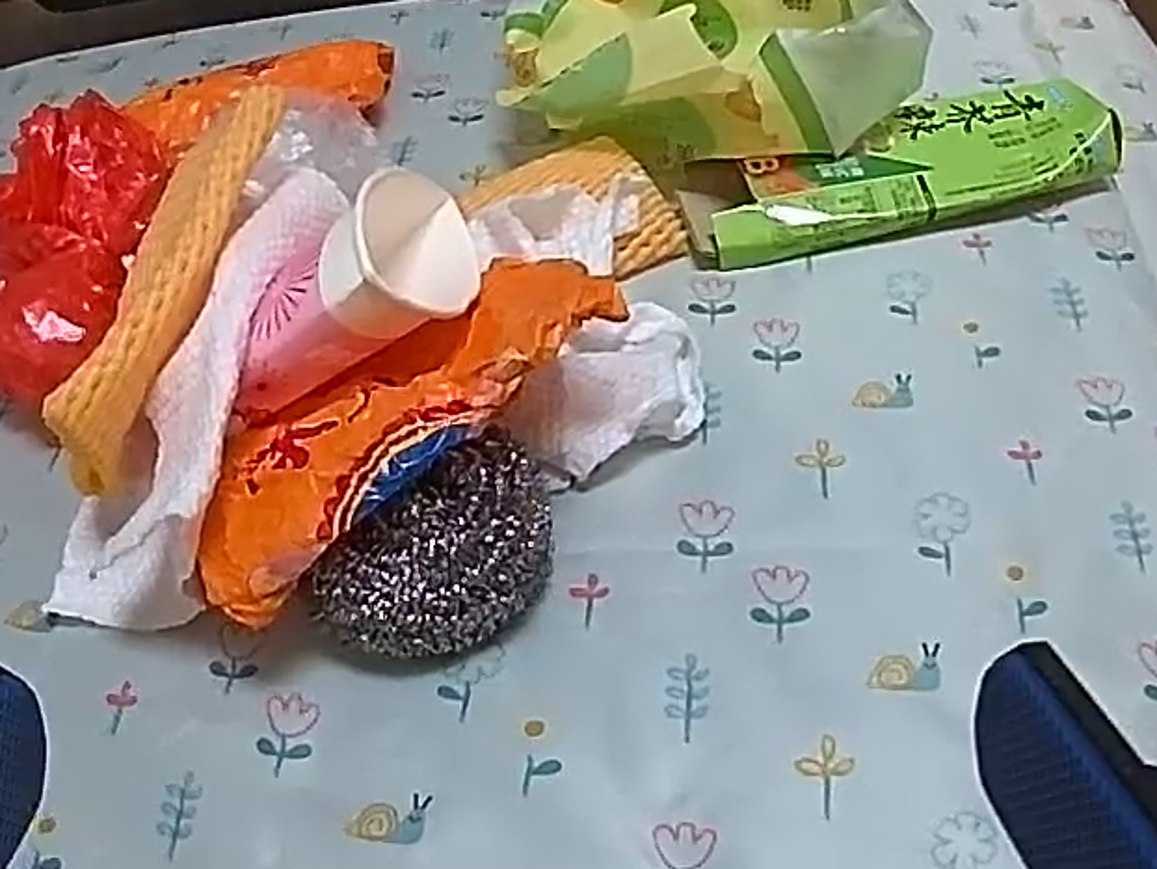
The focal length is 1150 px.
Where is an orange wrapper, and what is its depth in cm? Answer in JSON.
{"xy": [305, 473], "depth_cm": 28.4}
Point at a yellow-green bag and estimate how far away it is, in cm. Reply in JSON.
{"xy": [800, 62], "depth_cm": 37.0}
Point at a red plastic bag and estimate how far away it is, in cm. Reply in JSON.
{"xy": [26, 332], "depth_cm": 36.6}
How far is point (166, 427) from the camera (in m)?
0.31
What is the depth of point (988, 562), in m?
0.29
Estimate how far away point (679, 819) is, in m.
0.26
